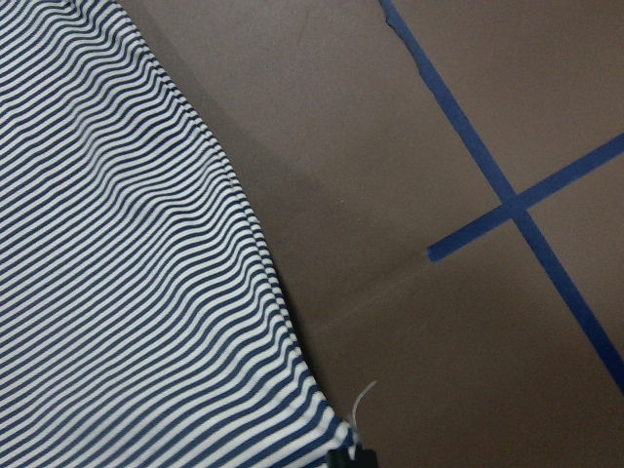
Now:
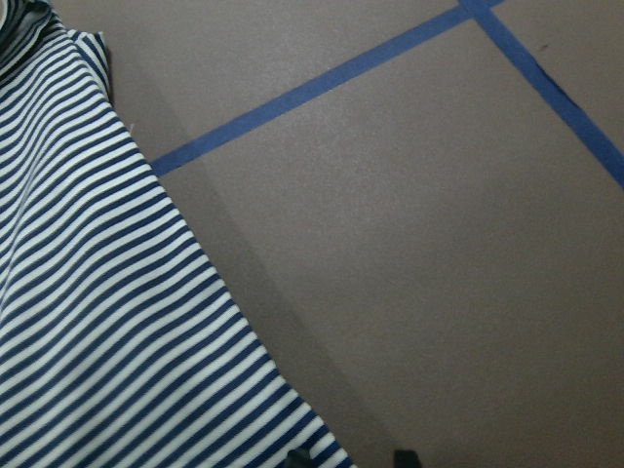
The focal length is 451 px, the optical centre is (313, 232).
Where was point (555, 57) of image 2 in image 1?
out of view
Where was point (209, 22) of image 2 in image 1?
out of view
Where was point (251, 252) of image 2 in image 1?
out of view
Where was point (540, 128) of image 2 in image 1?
out of view
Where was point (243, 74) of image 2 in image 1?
out of view
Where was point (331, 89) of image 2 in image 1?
out of view
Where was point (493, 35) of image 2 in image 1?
out of view
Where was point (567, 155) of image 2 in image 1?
out of view
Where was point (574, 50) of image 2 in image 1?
out of view
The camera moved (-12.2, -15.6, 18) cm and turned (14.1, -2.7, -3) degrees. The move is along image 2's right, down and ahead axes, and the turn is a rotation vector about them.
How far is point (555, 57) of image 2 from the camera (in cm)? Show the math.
In image 1: out of view, so can't triangulate
Estimated depth ≈ 20.9 cm
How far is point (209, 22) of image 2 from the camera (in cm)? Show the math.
In image 1: out of view, so can't triangulate
Estimated depth ≈ 24.2 cm
